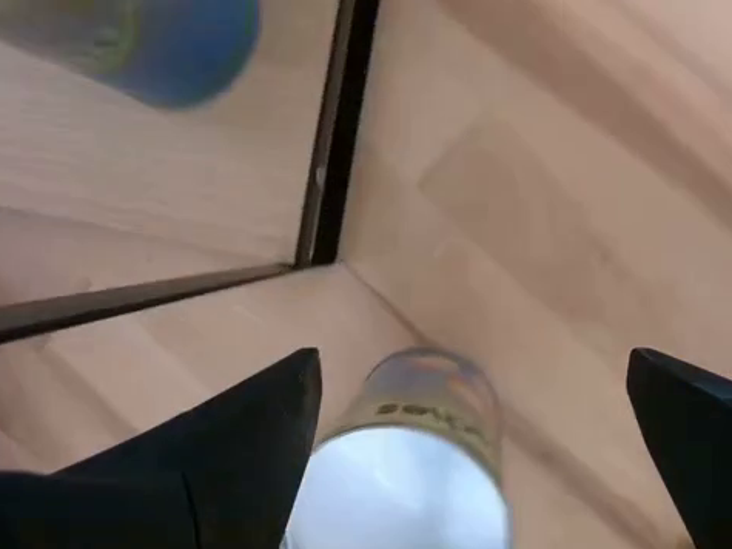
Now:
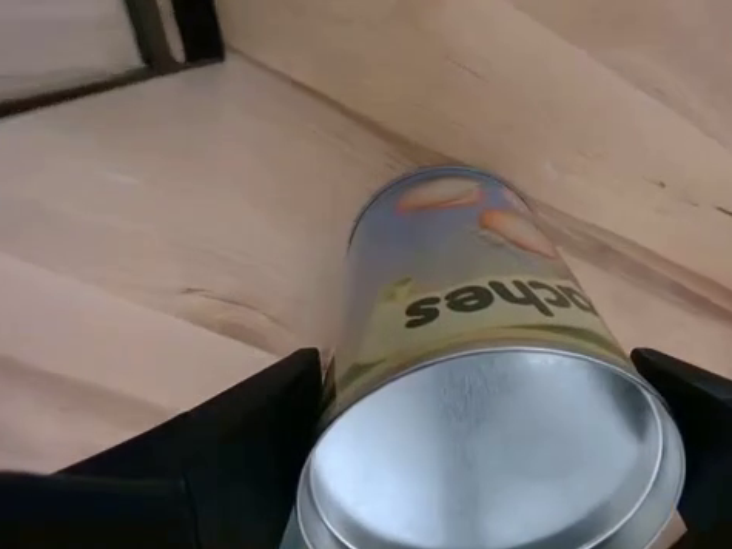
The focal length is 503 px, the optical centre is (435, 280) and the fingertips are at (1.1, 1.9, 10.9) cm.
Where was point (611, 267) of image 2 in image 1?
[552, 472]
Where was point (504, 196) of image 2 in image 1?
[472, 377]
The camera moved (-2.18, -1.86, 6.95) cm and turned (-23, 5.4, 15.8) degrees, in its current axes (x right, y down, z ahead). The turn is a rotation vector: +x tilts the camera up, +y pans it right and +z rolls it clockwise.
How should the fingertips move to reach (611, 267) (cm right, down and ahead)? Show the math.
Same point in image 1: (552, 472)
Lens distortion: small
Corrected for the turn = (552, 472) rotated by (23, -5.4, -15.8) degrees = (515, 233)
Disparity in x = 515 - 611 = -96 px
Pixels from centre = 515 - 435 = 80 px
Depth = (focal length * move right - pixels from centre * move ahead) / disparity = (503 * (-2.18) - 80 * 6.95) / (-96) = (-1096.54 - 556) / (-96) = -1652.54 / (-96) = 17.2 cm
Right of the camera = (x - centre x) * depth / focal length = (611 - 435) * 17.2 / 503 = 6.0 cm
Down from the camera = (y - centre y) * depth / focal length = (267 - 280) * 17.2 / 503 = -0.4 cm
From the fingertips = (right, down, depth) - fingertips = (6.0, -0.4, 17.2) - (1.1, 1.9, 10.9) = (4.9, -2.3, 6.3) cm
Between the fingers? no
